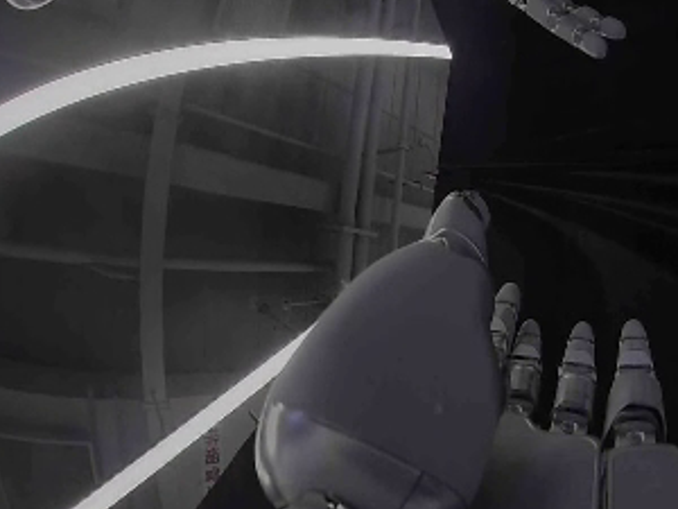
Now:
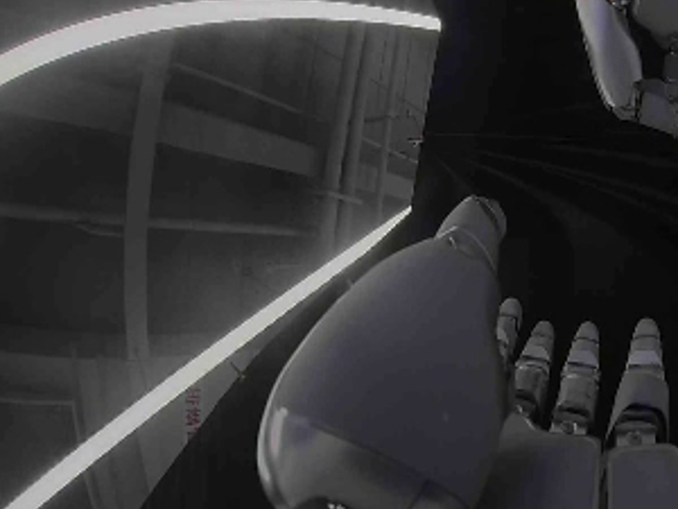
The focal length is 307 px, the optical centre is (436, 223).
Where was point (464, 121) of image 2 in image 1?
[480, 151]
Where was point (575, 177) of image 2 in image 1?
[597, 203]
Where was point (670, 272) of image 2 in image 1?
out of view
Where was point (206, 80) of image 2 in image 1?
[218, 120]
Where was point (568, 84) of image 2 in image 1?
[584, 106]
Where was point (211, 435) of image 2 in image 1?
[231, 487]
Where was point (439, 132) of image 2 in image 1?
[455, 164]
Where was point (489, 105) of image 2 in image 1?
[504, 133]
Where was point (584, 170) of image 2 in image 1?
[606, 195]
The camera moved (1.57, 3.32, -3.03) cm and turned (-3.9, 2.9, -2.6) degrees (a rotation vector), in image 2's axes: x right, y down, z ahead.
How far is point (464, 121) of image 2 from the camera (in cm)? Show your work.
Same point in image 1: (480, 151)
Lens distortion: too large to triangulate
Depth by eye ≈ 141.7 cm
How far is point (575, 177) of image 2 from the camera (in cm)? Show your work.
Same point in image 1: (597, 203)
Lens distortion: too large to triangulate
Depth by eye ≈ 100.0 cm
